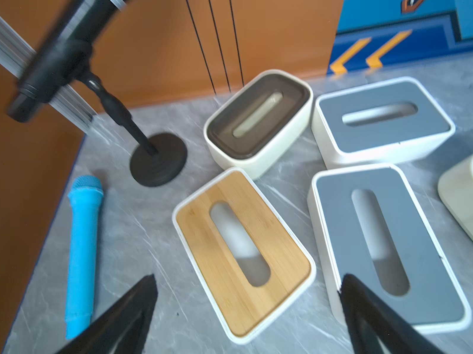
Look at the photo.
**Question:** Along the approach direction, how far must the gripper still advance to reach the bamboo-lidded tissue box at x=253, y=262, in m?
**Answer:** The bamboo-lidded tissue box at x=253, y=262 lies ahead of the gripper tips, along the gripper axis, by 0.117m.

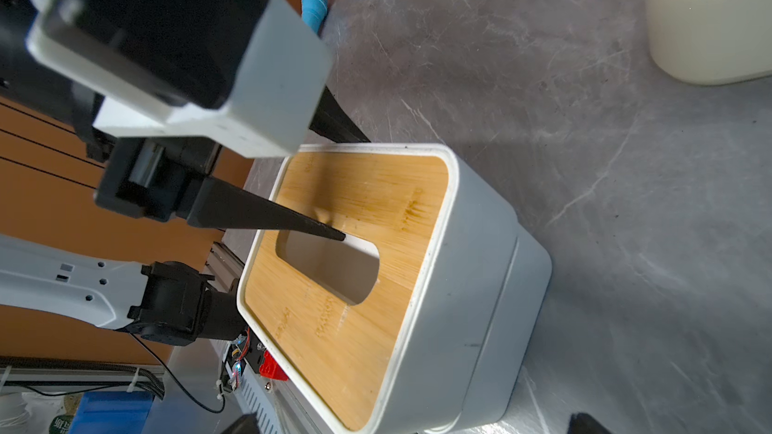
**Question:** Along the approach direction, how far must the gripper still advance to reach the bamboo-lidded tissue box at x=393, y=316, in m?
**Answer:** The bamboo-lidded tissue box at x=393, y=316 lies ahead of the gripper tips, along the gripper axis, by 0.046m.

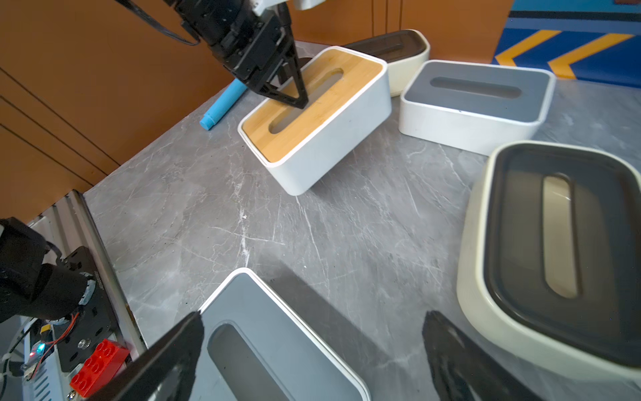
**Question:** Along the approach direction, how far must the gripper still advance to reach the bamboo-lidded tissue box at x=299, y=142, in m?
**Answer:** The bamboo-lidded tissue box at x=299, y=142 lies ahead of the gripper tips, along the gripper axis, by 0.189m.

